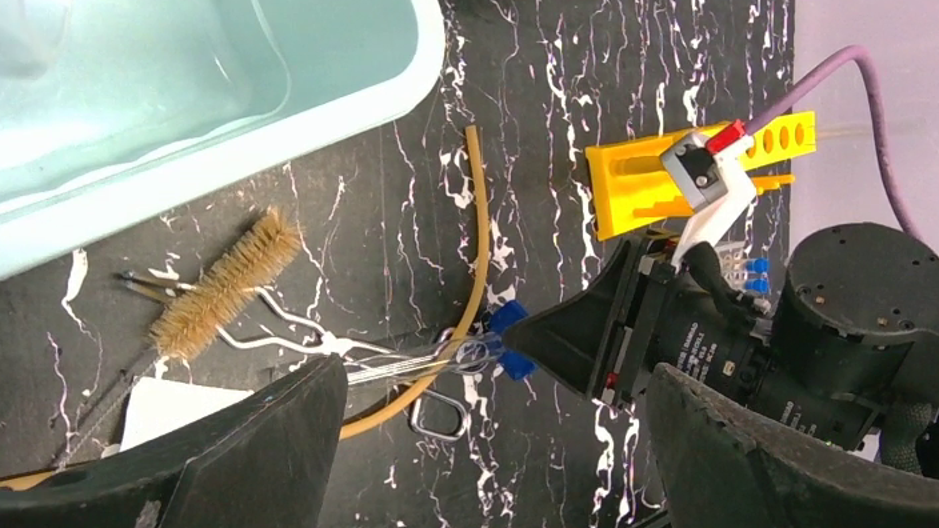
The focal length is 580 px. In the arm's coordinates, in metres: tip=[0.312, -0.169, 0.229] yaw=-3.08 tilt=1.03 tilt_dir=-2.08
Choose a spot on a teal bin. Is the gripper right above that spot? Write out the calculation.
Teal bin: pixel (202, 72)
Where the gripper would land: (249, 309)
Offset right in the picture: about -0.013 m
Offset up in the picture: about 0.118 m
Picture right, in the arm's axes = (cos(yaw), sin(yaw)) = (cos(-3.08), sin(-3.08)) = (-0.998, -0.062)
Picture up, in the arm's axes = (-sin(yaw), cos(yaw)) = (0.062, -0.998)
Move = offset right * picture right + offset up * picture up = -0.013 * (-0.998, -0.062) + 0.118 * (0.062, -0.998) = (0.020, -0.117) m
New position = tip + move = (0.312, -0.169) + (0.020, -0.117) = (0.332, -0.286) m
Distance to move = sqrt(0.020^2 + (-0.117)^2) = 0.119 m
Lined up (within 0.02 m)? 0.119 >= 0.02, so no
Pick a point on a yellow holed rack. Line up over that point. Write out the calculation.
Yellow holed rack: pixel (638, 199)
Where the gripper would land: (249, 309)
Offset right in the picture: about 0.335 m
Offset up in the picture: about 0.076 m
Picture right, in the arm's axes = (cos(yaw), sin(yaw)) = (cos(-3.08), sin(-3.08)) = (-0.998, -0.062)
Picture up, in the arm's axes = (-sin(yaw), cos(yaw)) = (0.062, -0.998)
Move = offset right * picture right + offset up * picture up = 0.335 * (-0.998, -0.062) + 0.076 * (0.062, -0.998) = (-0.330, -0.097) m
New position = tip + move = (0.312, -0.169) + (-0.330, -0.097) = (-0.018, -0.266) m
Distance to move = sqrt((-0.330)^2 + (-0.097)^2) = 0.344 m
Lined up before the move (within 0.02 m)? 0.344 >= 0.02, so no
